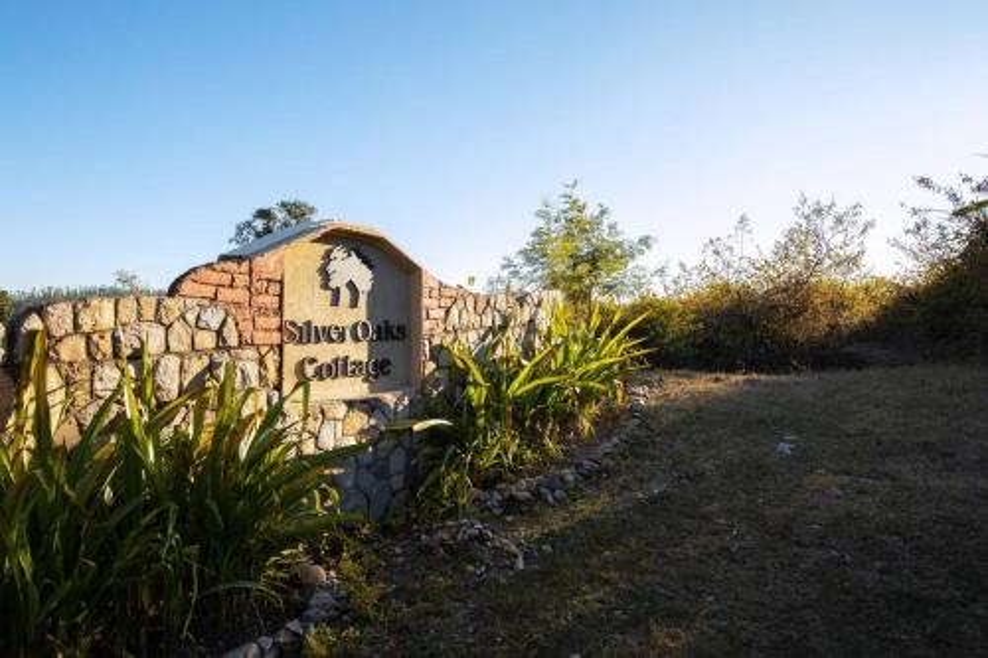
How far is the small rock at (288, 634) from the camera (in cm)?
262.3
